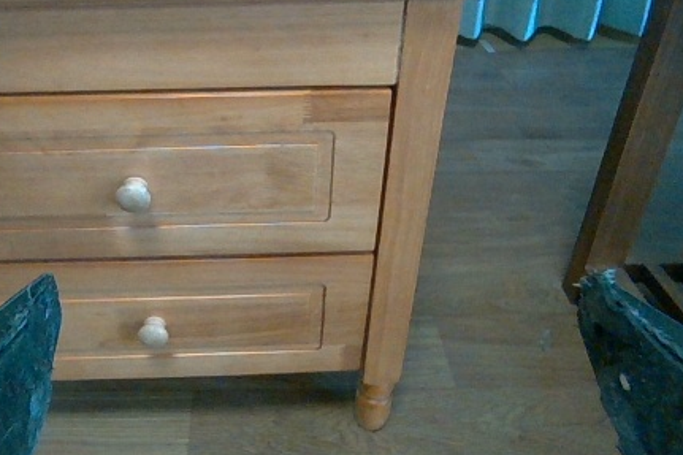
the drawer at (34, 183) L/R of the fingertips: Left
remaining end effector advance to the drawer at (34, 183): 31.3 cm
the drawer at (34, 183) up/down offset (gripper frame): Down 18.4 cm
